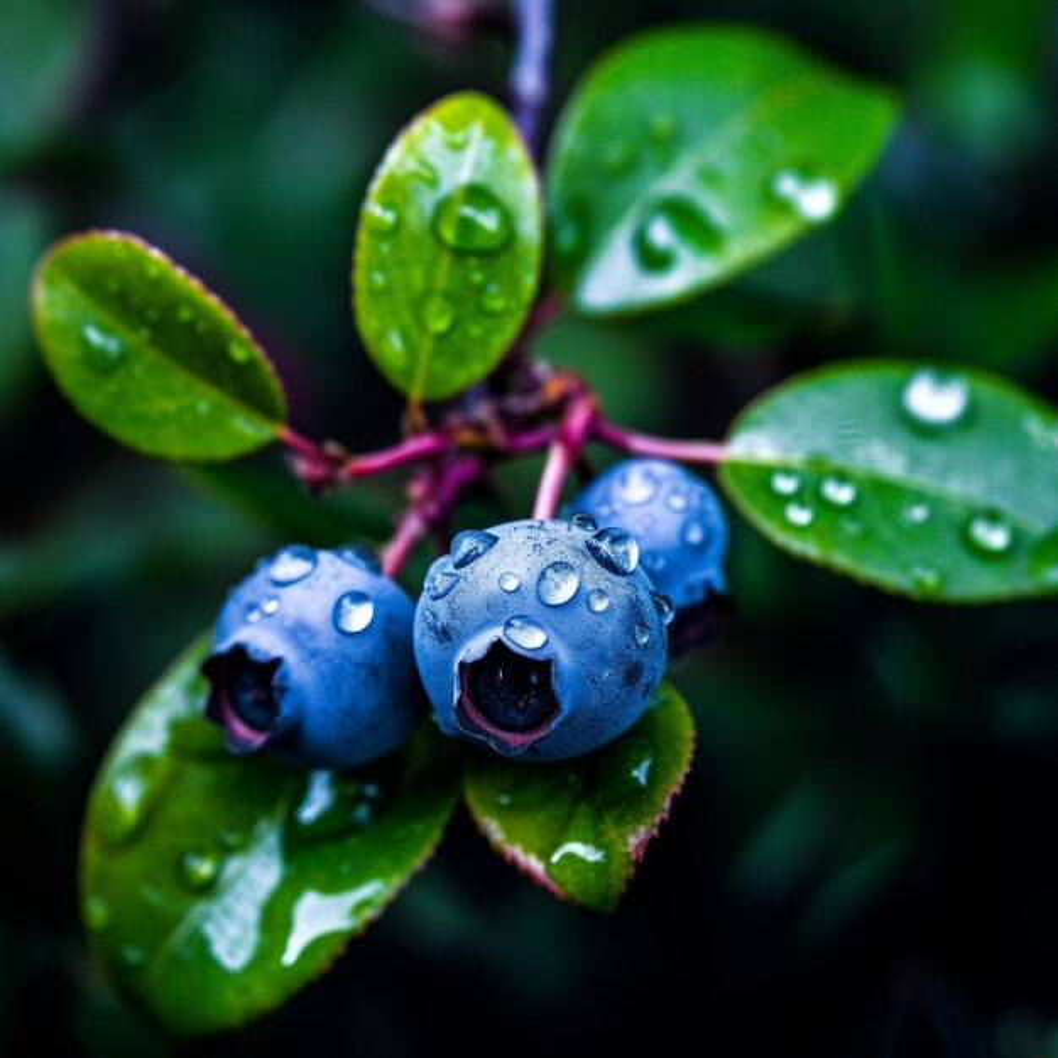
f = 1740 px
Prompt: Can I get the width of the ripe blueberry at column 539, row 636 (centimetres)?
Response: 1.2 cm.

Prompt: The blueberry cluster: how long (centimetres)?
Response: 2.6 cm.

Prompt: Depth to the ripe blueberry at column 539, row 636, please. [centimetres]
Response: 8.1 cm.

